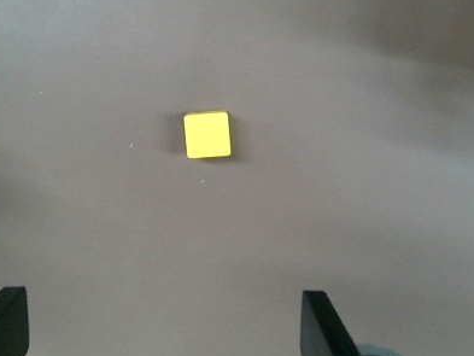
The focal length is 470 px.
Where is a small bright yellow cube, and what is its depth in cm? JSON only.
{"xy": [209, 139], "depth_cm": 52.9}
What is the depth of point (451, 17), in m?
0.547
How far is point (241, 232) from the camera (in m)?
0.585
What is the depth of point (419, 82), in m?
0.556
